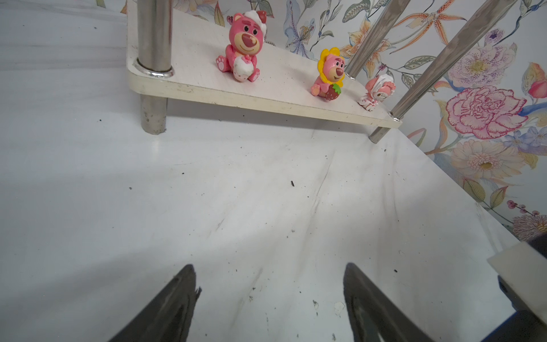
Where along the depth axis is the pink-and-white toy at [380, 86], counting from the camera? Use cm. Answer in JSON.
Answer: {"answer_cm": 33.6}
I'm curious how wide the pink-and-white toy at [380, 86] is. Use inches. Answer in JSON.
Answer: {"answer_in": 1.7}
